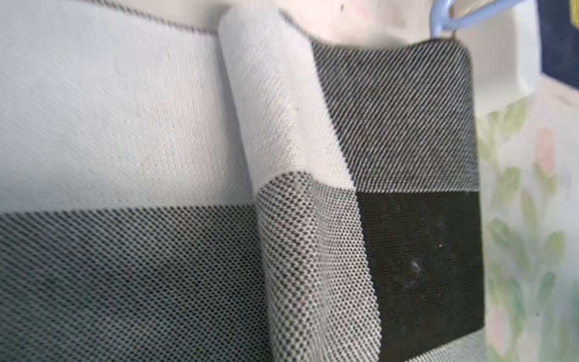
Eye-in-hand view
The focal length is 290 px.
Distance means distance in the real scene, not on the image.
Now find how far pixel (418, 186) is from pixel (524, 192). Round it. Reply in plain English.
The 3D distance between pixel (524, 192) and pixel (418, 186) comes to 21 centimeters.
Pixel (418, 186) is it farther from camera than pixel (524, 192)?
No
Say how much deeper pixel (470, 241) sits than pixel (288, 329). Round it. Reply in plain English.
Depth-wise, pixel (470, 241) exceeds pixel (288, 329) by 7 centimeters.
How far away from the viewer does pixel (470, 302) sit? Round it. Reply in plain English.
Measured from the camera, pixel (470, 302) is 15 centimeters away.
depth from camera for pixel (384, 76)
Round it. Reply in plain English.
The camera is separated from pixel (384, 76) by 15 centimeters.
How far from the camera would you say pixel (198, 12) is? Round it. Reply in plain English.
The range from the camera to pixel (198, 12) is 15 centimeters.
